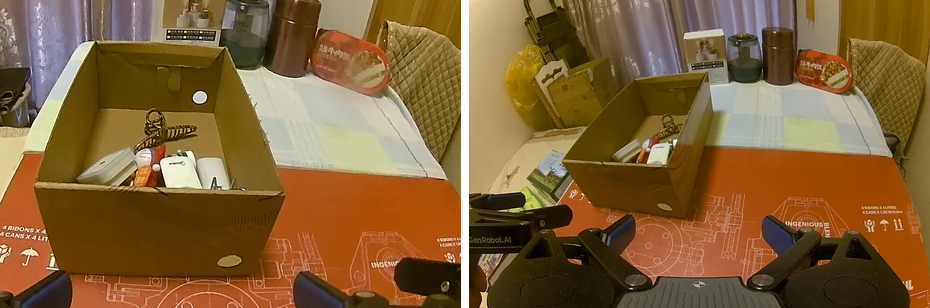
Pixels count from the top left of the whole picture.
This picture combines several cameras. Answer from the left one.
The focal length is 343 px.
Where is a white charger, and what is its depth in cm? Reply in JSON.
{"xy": [179, 172], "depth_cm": 41.2}
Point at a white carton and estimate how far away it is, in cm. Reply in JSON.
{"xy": [190, 11], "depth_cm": 63.5}
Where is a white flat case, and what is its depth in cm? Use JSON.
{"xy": [107, 170], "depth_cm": 38.9}
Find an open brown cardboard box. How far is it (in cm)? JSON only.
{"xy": [160, 230], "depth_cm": 30.0}
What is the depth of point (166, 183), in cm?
40.0
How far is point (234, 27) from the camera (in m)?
0.69
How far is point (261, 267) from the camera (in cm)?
38.0
